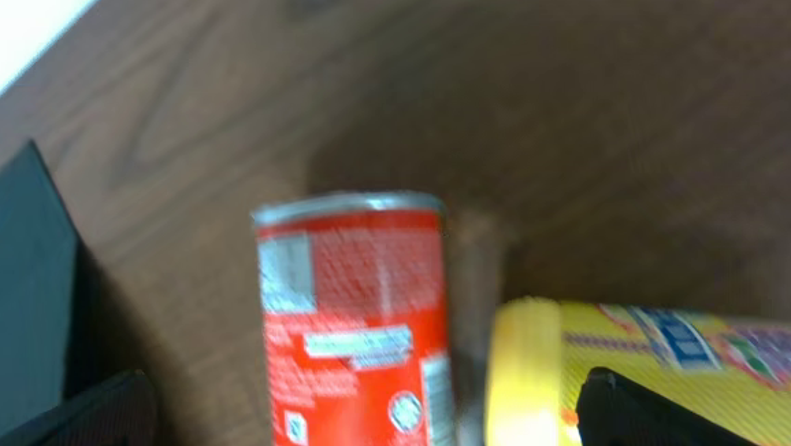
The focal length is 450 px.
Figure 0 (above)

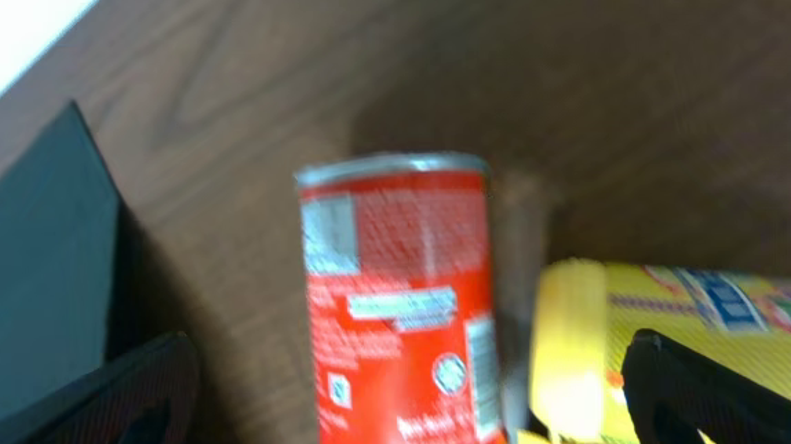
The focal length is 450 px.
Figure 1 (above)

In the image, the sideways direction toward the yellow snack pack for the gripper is right.
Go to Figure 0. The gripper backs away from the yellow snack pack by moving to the left.
